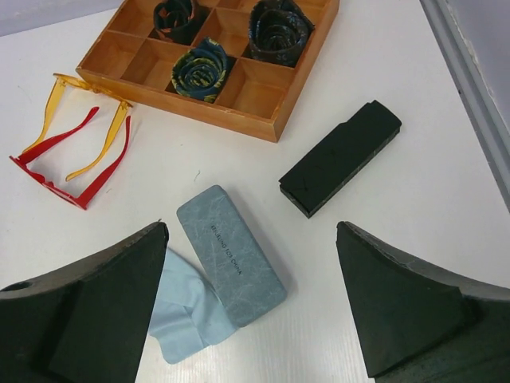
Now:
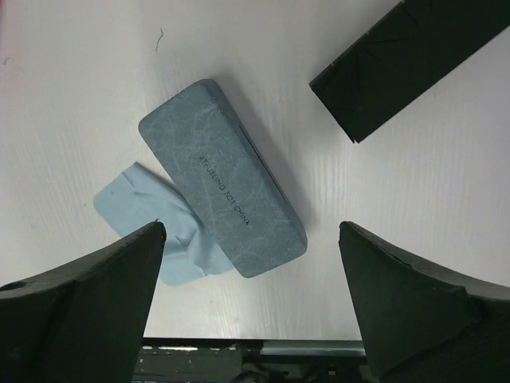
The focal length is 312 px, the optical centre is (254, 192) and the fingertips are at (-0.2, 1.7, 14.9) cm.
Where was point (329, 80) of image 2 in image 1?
[288, 176]
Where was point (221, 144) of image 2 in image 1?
[226, 217]
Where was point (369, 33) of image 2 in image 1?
[307, 153]
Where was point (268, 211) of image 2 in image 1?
[254, 262]
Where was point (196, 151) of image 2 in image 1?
[209, 222]
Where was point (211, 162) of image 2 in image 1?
[218, 229]
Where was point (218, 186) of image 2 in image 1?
[221, 245]
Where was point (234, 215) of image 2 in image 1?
[231, 267]
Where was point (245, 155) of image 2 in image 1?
[240, 222]
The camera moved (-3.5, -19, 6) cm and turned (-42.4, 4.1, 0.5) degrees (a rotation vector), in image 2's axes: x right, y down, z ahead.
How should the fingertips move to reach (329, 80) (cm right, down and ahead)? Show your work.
In image 1: (288, 176)
Lens distortion: small
Corrected for the turn = (288, 176) rotated by (42.4, -4.1, -0.5) degrees = (272, -123)
Shift in y = -123 - 80 = -203 px
Pixels from centre = -123 - 192 = -315 px
Depth = (focal length * move down - pixels from centre * move ahead) / shift = (312 * (-19) - (-315) * 6) / (-203) = (-5928 - (-1890)) / (-203) = -4038 / (-203) = 19.9 cm
Right of the camera = (x - centre x) * depth / focal length = (329 - 254) * 19.9 / 312 = 4.8 cm
Down from the camera = (y - centre y) * depth / focal length = (80 - 192) * 19.9 / 312 = -7.1 cm
From the fingertips = (right, down, depth) - fingertips = (4.8, -7.1, 19.9) - (-0.2, 1.7, 14.9) = (5.0, -8.8, 5.0) cm
Between the fingers? no
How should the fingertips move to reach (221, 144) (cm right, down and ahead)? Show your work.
In image 1: (226, 217)
Lens distortion: small
Corrected for the turn = (226, 217) rotated by (42.4, -4.1, -0.5) degrees = (191, -51)
Shift in y = -51 - 144 = -195 px
Pixels from centre = -51 - 192 = -243 px
Depth = (focal length * move down - pixels from centre * move ahead) / shift = (312 * (-19) - (-243) * 6) / (-195) = (-5928 - (-1458)) / (-195) = -4470 / (-195) = 22.9 cm
Right of the camera = (x - centre x) * depth / focal length = (221 - 254) * 22.9 / 312 = -2.4 cm
Down from the camera = (y - centre y) * depth / focal length = (144 - 192) * 22.9 / 312 = -3.5 cm
From the fingertips = (right, down, depth) - fingertips = (-2.4, -3.5, 22.9) - (-0.2, 1.7, 14.9) = (-2.2, -5.2, 8.0) cm
Between the fingers? no
